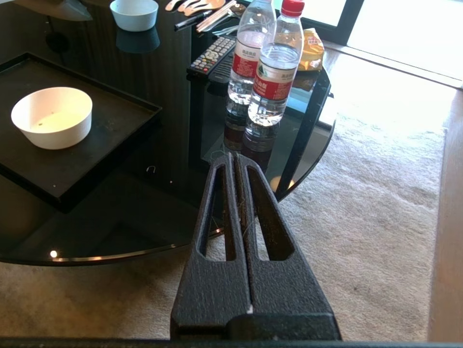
<question>Looking at the picture, what's the actual width of the dish at (52, 117) (cm)?</question>
<answer>11.6cm</answer>
